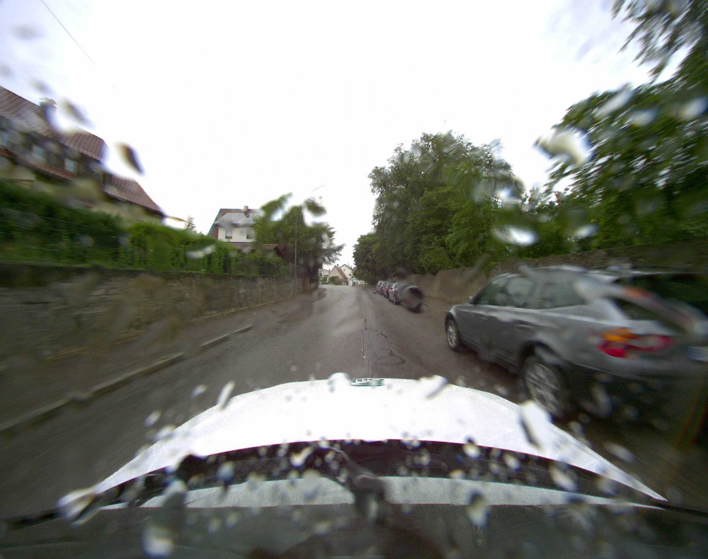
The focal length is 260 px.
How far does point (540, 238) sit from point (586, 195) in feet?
18.0

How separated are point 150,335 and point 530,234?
14154 mm

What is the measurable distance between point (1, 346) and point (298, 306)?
11.4m

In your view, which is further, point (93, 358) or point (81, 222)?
point (81, 222)

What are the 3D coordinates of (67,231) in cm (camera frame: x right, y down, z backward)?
(-680, -107, -619)

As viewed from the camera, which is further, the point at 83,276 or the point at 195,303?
the point at 195,303

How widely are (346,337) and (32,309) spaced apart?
607cm

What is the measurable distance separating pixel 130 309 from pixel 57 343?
1.70m

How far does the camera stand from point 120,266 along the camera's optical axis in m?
7.28

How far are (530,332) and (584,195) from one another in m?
4.54

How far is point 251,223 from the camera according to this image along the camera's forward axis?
1280 inches

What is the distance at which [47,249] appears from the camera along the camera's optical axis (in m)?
5.71

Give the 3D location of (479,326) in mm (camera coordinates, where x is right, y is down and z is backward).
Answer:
(2009, 807, -4416)

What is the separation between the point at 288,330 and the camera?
27.3 ft

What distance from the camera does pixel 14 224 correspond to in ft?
17.0

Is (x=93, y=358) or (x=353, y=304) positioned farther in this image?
(x=353, y=304)

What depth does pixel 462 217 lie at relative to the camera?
14825mm

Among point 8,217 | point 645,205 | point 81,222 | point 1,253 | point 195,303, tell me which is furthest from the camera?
point 195,303

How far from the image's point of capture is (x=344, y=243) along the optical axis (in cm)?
5615

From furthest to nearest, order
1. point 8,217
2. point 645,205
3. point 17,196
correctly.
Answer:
point 645,205
point 17,196
point 8,217

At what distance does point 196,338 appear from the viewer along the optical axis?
695cm

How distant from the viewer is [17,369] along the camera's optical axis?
4398 mm

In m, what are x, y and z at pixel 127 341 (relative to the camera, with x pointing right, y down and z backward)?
(-5.60, 1.53, -6.41)
